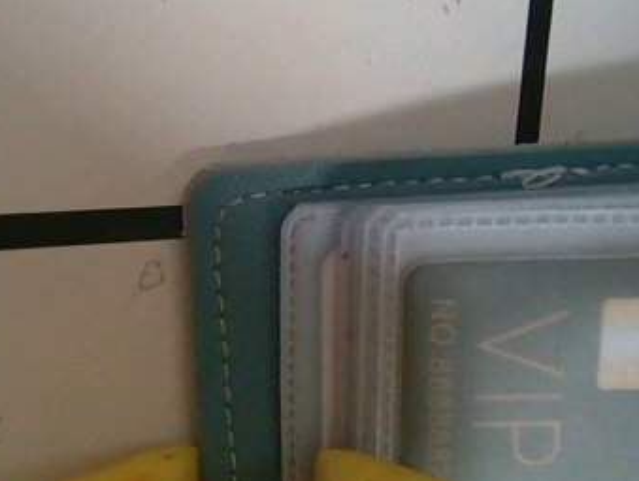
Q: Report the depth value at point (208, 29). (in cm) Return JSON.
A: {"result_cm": 8}
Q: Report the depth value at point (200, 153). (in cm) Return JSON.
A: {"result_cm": 8}
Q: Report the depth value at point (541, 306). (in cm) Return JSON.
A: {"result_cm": 9}
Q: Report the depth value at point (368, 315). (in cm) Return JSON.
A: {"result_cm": 9}
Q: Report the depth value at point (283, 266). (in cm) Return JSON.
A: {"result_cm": 9}
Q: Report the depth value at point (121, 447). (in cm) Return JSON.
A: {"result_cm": 9}
